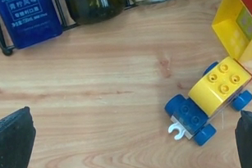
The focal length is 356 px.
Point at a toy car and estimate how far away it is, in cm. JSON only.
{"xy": [209, 98], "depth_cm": 35.1}
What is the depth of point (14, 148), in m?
0.12
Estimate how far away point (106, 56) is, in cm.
45.7
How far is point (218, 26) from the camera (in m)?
0.46
